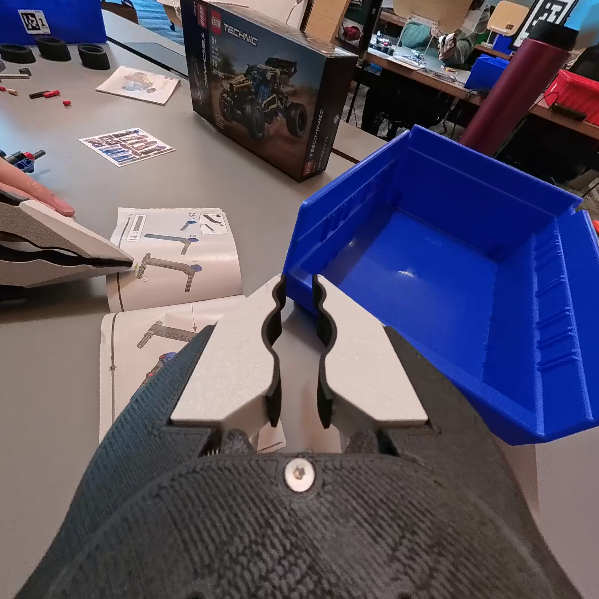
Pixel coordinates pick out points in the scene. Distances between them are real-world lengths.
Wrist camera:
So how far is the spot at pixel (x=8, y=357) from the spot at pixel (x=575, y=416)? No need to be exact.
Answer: 36 cm.
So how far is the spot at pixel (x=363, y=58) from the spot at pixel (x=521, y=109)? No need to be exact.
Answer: 133 cm.
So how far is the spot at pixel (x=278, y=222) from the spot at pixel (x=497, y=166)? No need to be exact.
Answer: 28 cm.
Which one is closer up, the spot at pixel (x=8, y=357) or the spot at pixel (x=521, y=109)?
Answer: The spot at pixel (x=8, y=357).
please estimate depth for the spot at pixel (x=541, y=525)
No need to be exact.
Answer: 17 cm.
